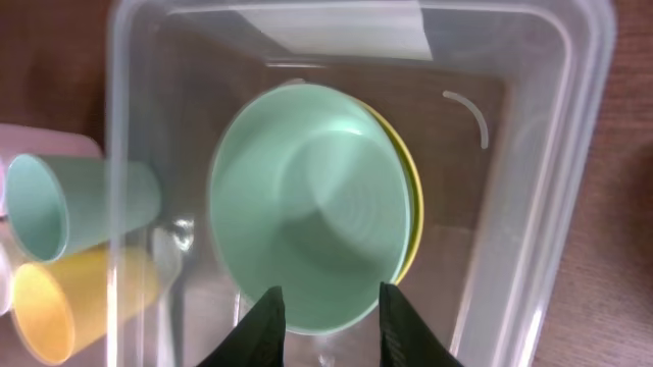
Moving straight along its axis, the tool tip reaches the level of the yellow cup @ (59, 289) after 0.10 meters.
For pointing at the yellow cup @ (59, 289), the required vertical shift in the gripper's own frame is down.
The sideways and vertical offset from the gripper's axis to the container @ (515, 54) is 0.10 meters to the right and 0.06 meters up.
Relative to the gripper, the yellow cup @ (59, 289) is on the left.
